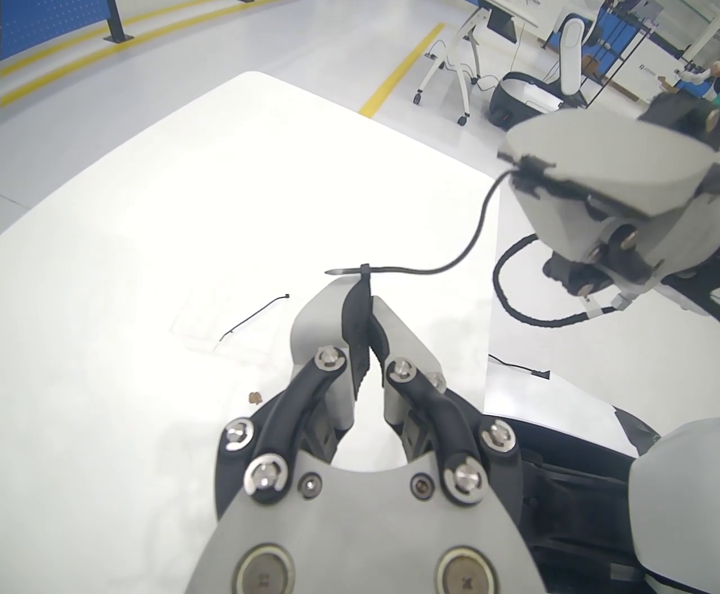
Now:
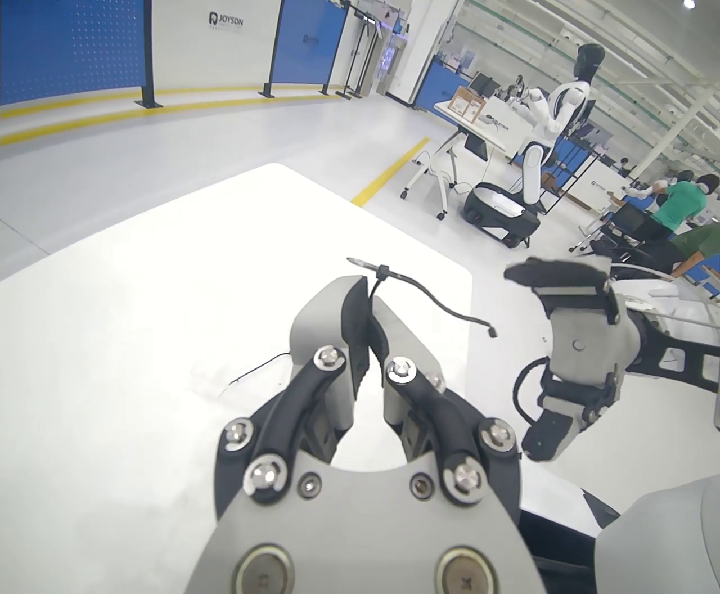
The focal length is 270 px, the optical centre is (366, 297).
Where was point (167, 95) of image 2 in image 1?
[137, 23]
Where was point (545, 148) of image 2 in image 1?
[587, 22]
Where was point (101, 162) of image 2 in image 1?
[83, 114]
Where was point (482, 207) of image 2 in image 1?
[511, 104]
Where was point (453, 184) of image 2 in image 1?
[476, 79]
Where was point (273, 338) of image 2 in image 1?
[266, 282]
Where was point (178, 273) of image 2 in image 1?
[151, 220]
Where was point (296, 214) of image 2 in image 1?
[281, 131]
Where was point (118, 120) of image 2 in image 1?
[91, 62]
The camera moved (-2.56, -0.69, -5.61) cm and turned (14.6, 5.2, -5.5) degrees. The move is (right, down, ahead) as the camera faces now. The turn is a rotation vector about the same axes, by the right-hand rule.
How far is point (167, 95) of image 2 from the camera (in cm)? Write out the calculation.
In image 1: (137, 23)
Lens distortion: too large to triangulate
Depth ≈ 196.0 cm
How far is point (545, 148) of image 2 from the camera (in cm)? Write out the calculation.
In image 1: (587, 22)
Lens distortion: too large to triangulate
Depth ≈ 214.4 cm
